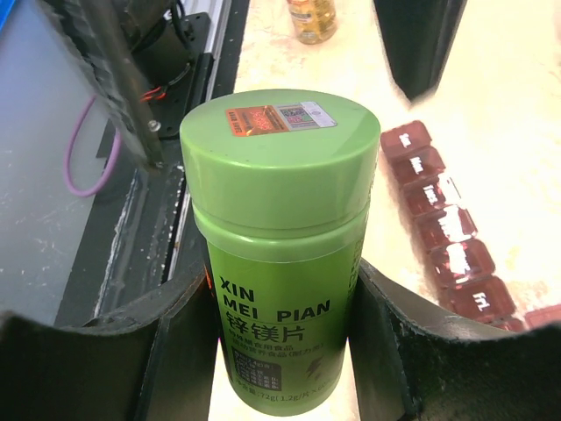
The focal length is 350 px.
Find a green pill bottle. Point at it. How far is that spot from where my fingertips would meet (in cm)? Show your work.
Where the fingertips would meet: pixel (284, 257), depth ≈ 14.9 cm
Green pill bottle: pixel (281, 160), depth ≈ 6.6 cm
Forward = object depth − fingertip depth = 6.6 − 14.9 = -8.3 cm
Right of the fingertips ≈ 0.0 cm
Down from the fingertips ≈ -2.9 cm
Distance = √(forward² + right² + down²) = √((-8.3)² + 0.0² + (-2.9)²) = 8.8 cm
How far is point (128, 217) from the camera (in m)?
0.37
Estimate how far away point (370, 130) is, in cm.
7.8
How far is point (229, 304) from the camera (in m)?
0.10
